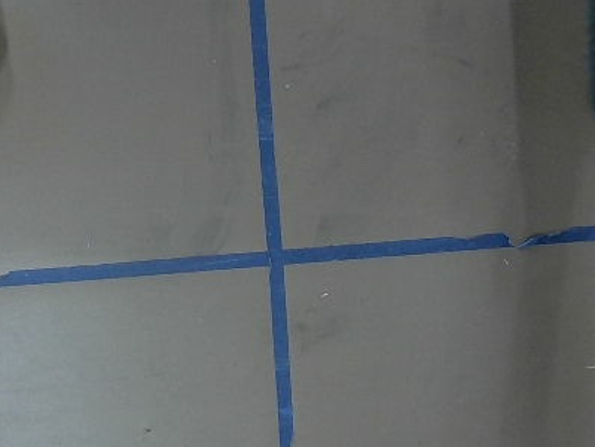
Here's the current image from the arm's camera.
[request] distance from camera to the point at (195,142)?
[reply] 44.3 cm
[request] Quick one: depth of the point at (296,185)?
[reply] 45.1 cm
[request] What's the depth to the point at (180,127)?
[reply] 44.2 cm
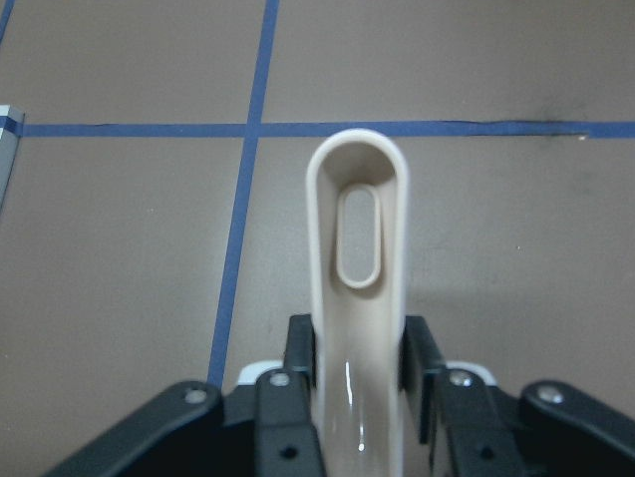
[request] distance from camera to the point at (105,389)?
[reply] 29.1 cm
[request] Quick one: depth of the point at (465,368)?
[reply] 11.3 cm
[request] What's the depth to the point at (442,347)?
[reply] 24.8 cm
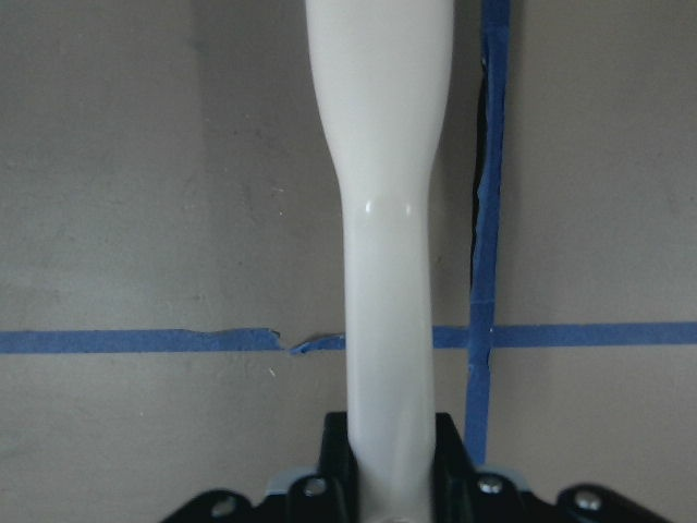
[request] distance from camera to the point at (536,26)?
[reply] 17.8 cm
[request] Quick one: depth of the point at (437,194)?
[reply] 19.3 cm
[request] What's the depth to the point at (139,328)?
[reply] 20.9 cm
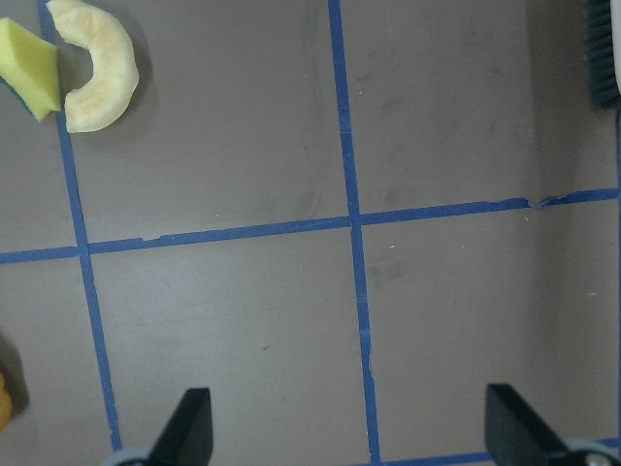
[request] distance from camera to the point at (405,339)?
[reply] 40.0 cm
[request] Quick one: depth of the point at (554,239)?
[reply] 38.9 cm
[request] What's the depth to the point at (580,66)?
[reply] 37.1 cm
